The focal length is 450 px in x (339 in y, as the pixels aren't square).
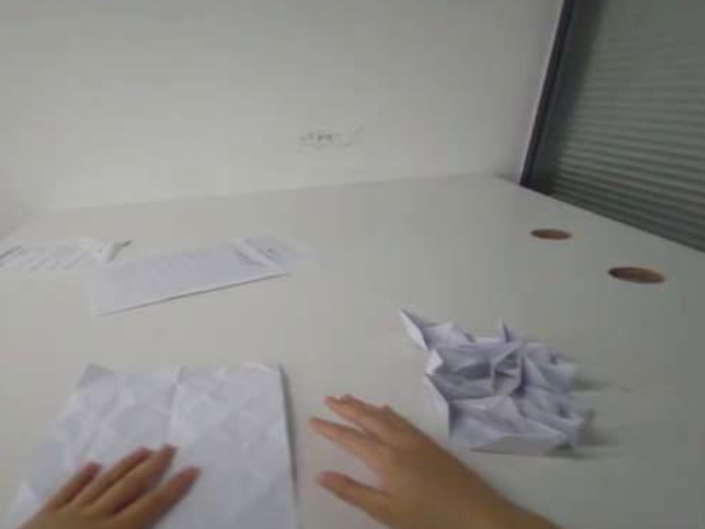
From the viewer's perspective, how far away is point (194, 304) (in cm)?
60.4

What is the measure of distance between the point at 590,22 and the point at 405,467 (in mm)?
1302

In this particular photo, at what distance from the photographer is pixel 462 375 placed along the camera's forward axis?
44.5 centimetres

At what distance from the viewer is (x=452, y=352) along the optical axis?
47.3cm

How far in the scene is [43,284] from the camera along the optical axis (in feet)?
2.065

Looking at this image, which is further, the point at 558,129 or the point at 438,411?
the point at 558,129

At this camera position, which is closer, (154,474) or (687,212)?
(154,474)

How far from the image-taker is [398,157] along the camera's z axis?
1.211 m

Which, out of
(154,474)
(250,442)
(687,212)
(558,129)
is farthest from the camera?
(558,129)

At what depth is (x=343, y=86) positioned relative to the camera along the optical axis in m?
1.141

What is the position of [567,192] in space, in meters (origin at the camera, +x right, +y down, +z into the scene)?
(0.524, -0.243, 1.293)

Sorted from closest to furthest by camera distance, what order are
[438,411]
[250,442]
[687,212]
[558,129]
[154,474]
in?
[154,474]
[250,442]
[438,411]
[687,212]
[558,129]

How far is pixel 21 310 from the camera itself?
0.559 metres

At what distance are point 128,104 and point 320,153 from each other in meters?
0.501

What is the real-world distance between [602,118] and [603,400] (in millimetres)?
1004

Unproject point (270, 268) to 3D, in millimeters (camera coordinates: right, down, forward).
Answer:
(-134, 9, 711)

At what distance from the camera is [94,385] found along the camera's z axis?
408 millimetres

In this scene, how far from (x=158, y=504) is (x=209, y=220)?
0.780 metres

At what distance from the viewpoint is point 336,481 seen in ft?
1.029

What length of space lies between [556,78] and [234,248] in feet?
3.218

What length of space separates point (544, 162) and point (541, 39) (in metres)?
0.381

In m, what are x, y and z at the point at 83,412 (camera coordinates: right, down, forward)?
(-0.250, 0.184, 0.373)
